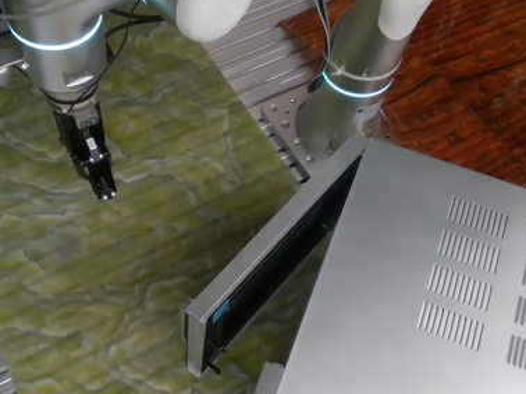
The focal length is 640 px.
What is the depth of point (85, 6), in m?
0.654
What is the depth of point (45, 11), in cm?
63.6
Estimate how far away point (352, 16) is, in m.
0.975
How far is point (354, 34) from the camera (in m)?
0.988
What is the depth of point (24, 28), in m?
0.662
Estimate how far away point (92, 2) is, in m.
0.663
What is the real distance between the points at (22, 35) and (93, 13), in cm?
7.8
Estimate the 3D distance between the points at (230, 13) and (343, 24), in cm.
42.1
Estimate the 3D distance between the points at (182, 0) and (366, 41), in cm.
46.2
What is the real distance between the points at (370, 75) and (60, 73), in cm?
54.7
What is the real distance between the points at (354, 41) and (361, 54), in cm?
2.5
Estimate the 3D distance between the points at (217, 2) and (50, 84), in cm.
22.4
